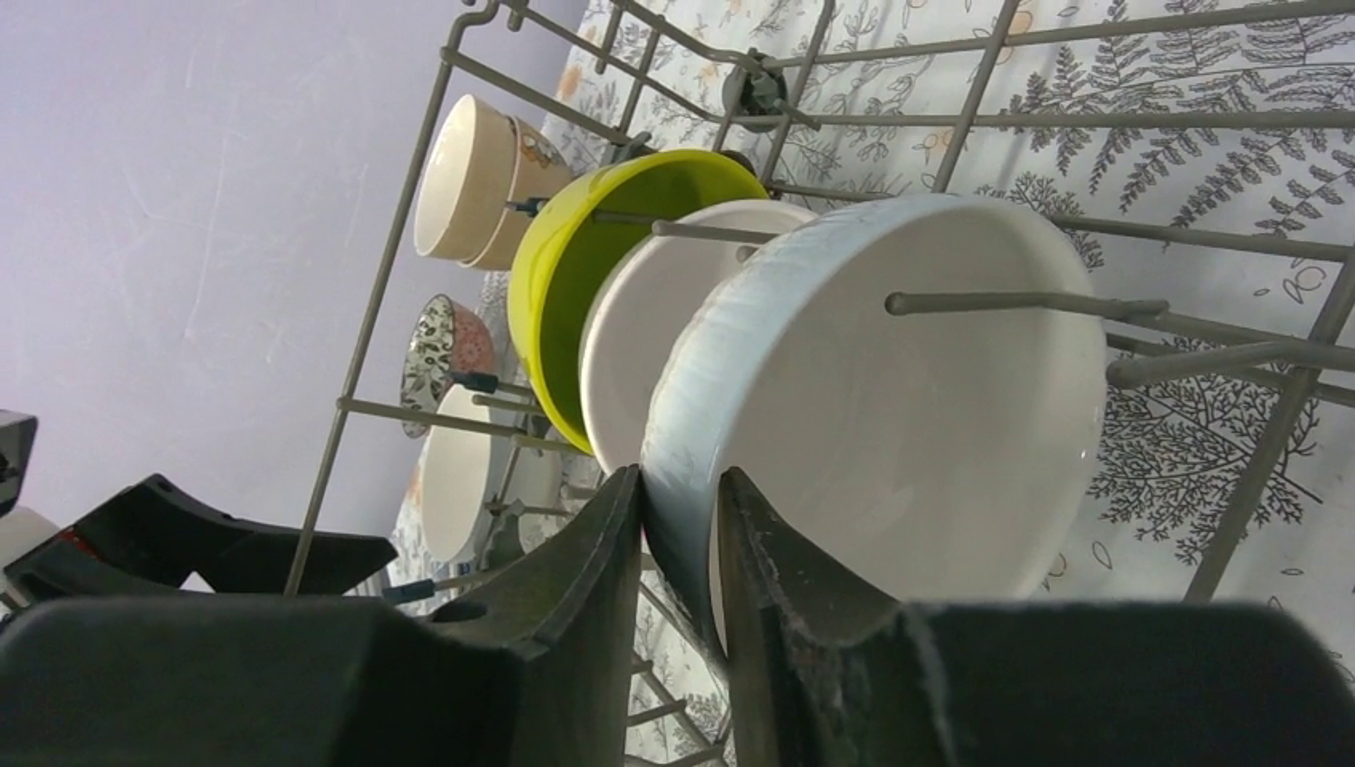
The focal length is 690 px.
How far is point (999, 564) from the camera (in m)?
0.181
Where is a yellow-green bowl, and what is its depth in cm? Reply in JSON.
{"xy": [665, 184], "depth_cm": 23.3}
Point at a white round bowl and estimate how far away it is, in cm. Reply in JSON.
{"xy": [905, 424], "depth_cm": 18.0}
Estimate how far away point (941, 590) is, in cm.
18.3
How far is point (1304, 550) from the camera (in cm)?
16.5
